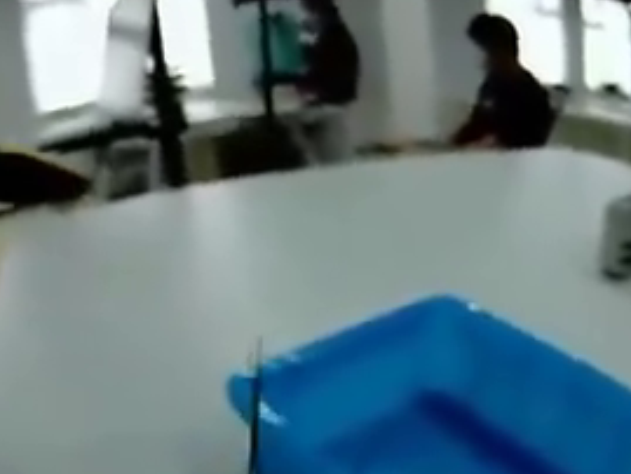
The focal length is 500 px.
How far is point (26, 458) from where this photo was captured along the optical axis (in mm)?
196

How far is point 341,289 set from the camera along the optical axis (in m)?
0.377

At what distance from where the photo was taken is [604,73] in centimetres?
524.1

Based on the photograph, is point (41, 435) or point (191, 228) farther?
point (191, 228)

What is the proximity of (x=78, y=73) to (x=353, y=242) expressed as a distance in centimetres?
388.5

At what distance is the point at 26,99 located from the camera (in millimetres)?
3445

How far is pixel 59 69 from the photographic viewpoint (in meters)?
3.495

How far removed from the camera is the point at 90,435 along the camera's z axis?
8.53 inches

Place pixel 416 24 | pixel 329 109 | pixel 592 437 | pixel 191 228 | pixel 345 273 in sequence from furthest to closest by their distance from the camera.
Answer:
pixel 416 24, pixel 329 109, pixel 191 228, pixel 345 273, pixel 592 437

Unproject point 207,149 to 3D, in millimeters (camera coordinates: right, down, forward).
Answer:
(-611, -517, 2806)

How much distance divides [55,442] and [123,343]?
10.1cm

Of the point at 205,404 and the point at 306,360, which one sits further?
the point at 205,404

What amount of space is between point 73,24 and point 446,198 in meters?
3.897

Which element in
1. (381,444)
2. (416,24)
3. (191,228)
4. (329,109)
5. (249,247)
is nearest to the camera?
(381,444)

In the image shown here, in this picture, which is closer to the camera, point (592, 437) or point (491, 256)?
point (592, 437)

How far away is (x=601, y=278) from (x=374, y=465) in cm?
30.4

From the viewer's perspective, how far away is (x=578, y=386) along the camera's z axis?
0.174 m

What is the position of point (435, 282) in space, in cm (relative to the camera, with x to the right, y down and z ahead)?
(9.5, 3.5, 38.6)

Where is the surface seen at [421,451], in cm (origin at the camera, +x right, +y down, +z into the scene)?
(5.0, 9.4, 20.5)

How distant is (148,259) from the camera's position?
45.7 cm

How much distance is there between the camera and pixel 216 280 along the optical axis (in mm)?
399

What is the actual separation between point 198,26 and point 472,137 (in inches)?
109.24

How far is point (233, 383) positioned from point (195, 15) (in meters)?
4.259
